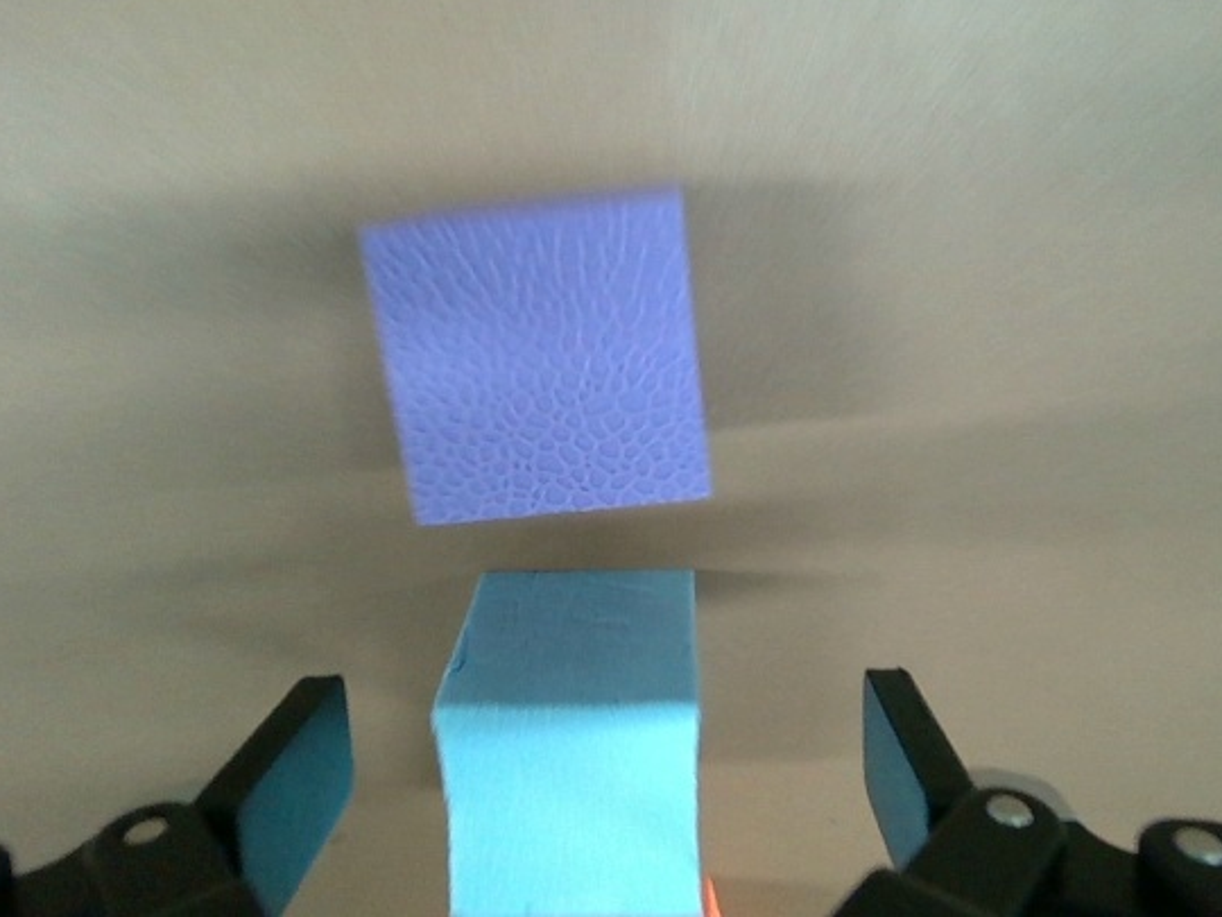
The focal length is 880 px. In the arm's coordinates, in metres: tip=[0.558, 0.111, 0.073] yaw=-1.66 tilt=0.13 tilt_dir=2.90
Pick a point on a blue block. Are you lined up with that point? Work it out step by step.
Blue block: at (571, 736)
Where the gripper would land: (628, 530)
Gap right in the image ≈ -0.009 m
Gap up in the image ≈ -0.015 m
Image right, in the arm's axes = (cos(yaw), sin(yaw)) = (cos(-1.66), sin(-1.66)) = (-0.089, -0.996)
Image up, in the arm's axes = (-sin(yaw), cos(yaw)) = (0.996, -0.089)
Move = gap right × image right + gap up × image up = -0.009 × (-0.089, -0.996) + (-0.015) × (0.996, -0.089) = (-0.014, 0.010) m
Target = tip + move = (0.558, 0.111) + (-0.014, 0.010) = (0.544, 0.121) m
Length of the move = √((-0.014)² + 0.010²) = 0.017 m
Lined up (within 0.02 m)? 0.017 < 0.02, so yes
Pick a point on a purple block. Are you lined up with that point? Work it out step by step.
Purple block: at (539, 356)
Where the gripper would land: (628, 530)
Gap right in the image ≈ -0.012 m
Gap up in the image ≈ 0.062 m
Image right, in the arm's axes = (cos(yaw), sin(yaw)) = (cos(-1.66), sin(-1.66)) = (-0.089, -0.996)
Image up, in the arm's axes = (-sin(yaw), cos(yaw)) = (0.996, -0.089)
Move = gap right × image right + gap up × image up = -0.012 × (-0.089, -0.996) + 0.062 × (0.996, -0.089) = (0.063, 0.006) m
Target = tip + move = (0.558, 0.111) + (0.063, 0.006) = (0.621, 0.117) m
Length of the move = √(0.063² + 0.006²) = 0.063 m
Lined up (within 0.02 m)? 0.063 ≥ 0.02, so no
